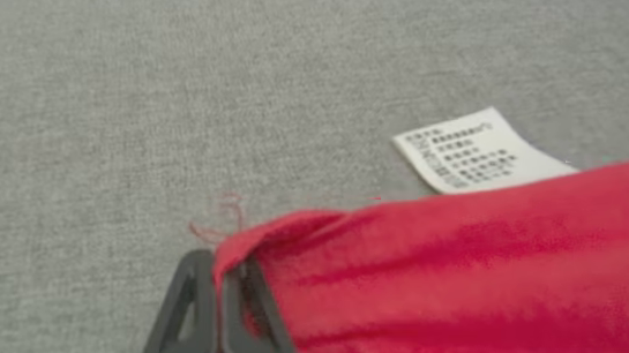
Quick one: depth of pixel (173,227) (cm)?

Approx. 11.8 centimeters

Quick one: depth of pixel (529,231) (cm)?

Approx. 11.4 centimeters

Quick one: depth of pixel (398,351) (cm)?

Approx. 9.8 centimeters

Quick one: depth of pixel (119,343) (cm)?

Approx. 9.8 centimeters

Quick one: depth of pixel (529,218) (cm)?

Approx. 11.6 centimeters

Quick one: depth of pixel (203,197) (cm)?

Approx. 12.5 centimeters

